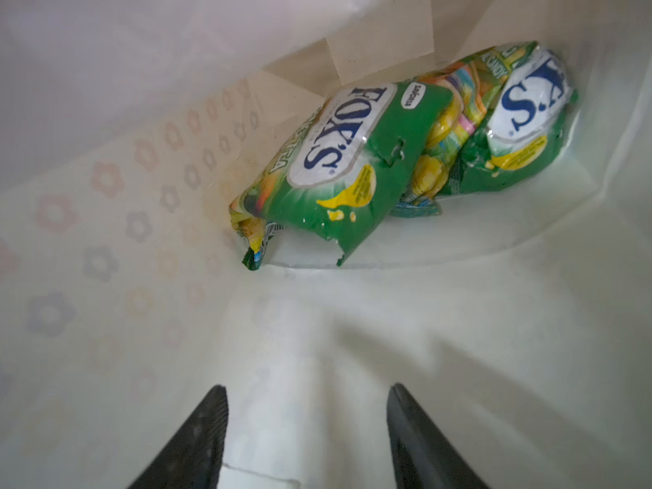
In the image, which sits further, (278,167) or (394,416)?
(278,167)

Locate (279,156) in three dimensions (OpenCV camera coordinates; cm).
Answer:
(-2.7, -4.6, 15.3)

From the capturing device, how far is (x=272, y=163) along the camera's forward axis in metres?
0.156

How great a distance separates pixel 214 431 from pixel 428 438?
0.199ft

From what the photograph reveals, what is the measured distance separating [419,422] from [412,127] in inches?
4.44

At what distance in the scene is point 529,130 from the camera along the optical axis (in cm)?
14.1

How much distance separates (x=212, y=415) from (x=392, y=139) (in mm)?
122

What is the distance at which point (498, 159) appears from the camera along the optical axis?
0.148m

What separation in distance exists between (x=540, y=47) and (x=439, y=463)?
0.583 ft

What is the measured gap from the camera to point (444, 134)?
0.144m

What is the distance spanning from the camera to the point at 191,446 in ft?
0.217

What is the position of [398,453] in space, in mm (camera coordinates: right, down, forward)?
(22, 60, 87)

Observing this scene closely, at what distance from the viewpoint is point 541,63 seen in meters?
0.139

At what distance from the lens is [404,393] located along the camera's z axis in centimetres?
9.0

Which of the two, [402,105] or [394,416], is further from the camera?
[402,105]

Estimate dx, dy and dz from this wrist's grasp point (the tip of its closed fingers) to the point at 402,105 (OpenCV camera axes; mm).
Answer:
(43, -112, 40)

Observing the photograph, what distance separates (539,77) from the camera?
13.9 cm

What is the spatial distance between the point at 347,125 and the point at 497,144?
0.253ft

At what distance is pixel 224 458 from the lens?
0.135 m

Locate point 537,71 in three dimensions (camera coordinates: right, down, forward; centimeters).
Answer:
(10.2, -7.8, 13.9)

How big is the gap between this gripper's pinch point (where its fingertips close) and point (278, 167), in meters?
0.102

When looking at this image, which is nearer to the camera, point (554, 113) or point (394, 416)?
point (394, 416)
